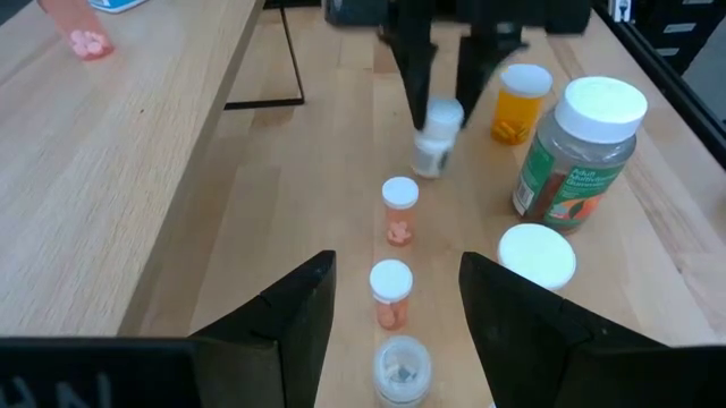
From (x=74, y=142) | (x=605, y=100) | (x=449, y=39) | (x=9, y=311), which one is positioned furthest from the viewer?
(x=449, y=39)

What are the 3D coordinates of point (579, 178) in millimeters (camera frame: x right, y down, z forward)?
(151, -21, 259)

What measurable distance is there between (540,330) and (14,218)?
0.698 ft

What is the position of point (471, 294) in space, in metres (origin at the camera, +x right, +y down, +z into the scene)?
(0.027, 0.022, 0.095)

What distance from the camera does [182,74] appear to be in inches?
9.16

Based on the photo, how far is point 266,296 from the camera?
0.252 feet

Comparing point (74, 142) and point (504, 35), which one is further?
point (504, 35)

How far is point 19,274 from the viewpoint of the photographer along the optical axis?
14.4 centimetres

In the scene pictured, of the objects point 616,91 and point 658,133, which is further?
point 658,133

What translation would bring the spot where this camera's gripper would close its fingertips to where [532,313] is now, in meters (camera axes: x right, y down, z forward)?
(0.021, 0.000, -0.042)

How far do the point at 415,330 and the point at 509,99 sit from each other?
0.771 ft

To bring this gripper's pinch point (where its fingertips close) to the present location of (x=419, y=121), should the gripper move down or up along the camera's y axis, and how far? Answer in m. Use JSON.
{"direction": "up", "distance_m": 0.090}

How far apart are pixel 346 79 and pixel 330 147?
0.135 metres

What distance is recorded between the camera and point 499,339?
80 millimetres

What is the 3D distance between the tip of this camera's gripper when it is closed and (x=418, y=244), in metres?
0.214

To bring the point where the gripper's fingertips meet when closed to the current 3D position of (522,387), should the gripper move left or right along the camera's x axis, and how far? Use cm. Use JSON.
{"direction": "right", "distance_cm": 2.0}

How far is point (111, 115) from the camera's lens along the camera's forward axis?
0.681 feet

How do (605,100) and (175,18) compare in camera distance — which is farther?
(175,18)

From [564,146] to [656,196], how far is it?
0.528 ft

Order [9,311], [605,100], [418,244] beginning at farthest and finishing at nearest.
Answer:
[418,244]
[605,100]
[9,311]

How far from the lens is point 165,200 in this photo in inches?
6.51

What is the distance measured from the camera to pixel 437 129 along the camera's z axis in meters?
0.301

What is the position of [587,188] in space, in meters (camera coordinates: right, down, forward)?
(0.160, -0.014, 0.264)

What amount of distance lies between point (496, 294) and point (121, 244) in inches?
5.83

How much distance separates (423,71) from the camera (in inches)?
10.50

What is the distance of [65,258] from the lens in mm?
148

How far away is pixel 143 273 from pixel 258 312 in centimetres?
10.0
